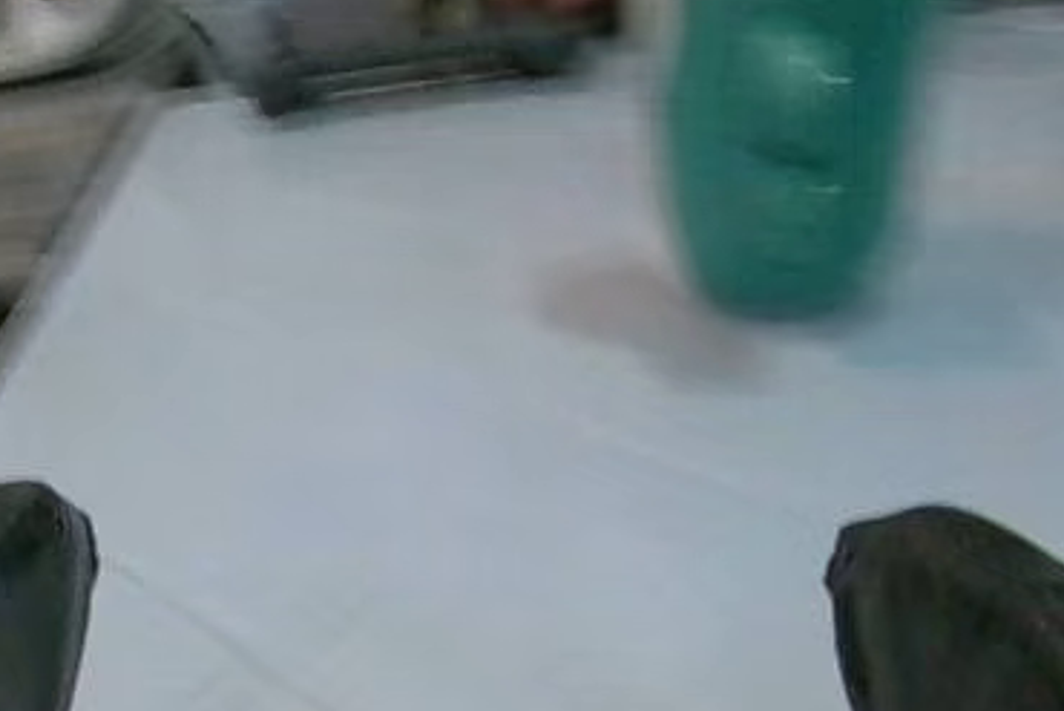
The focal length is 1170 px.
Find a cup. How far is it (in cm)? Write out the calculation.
Location: (792, 122)
Edges: (657, 87), (904, 154)
Size in pixels = √((904 - 657)² + (154 - 87)²) = 256 px
Physical size ≈ 7.0 cm
Distance = focal length · physical size / size in pixels = 1170 · 7.0 / 256 = 32.0 cm
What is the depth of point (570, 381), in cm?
33.0
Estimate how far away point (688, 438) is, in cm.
29.3
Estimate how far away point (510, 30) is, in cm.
70.2
